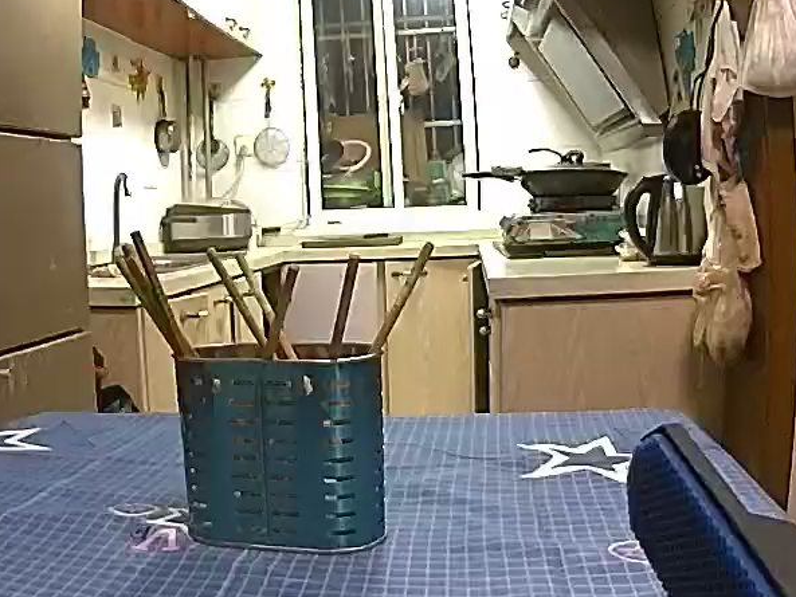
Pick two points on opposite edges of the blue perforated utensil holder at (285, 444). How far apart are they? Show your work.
Physical size ~ 14.3 cm
Opposite edges: (182, 451), (382, 446)
Apparent size = sqrt((382 - 182)**2 + (451 - 446)**2) = 200 px
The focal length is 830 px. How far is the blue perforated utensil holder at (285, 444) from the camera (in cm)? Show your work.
Depth = focal length * physical size / apparent size = 830 * 14.3 / 200 = 59.3 cm
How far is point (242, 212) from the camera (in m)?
3.464
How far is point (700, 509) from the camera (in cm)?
9.0
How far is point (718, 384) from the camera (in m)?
1.612
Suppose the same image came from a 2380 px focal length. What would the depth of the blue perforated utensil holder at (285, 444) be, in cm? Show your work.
Depth = focal length * physical size / apparent size = 2380 * 14.3 / 200 = 170.2 cm
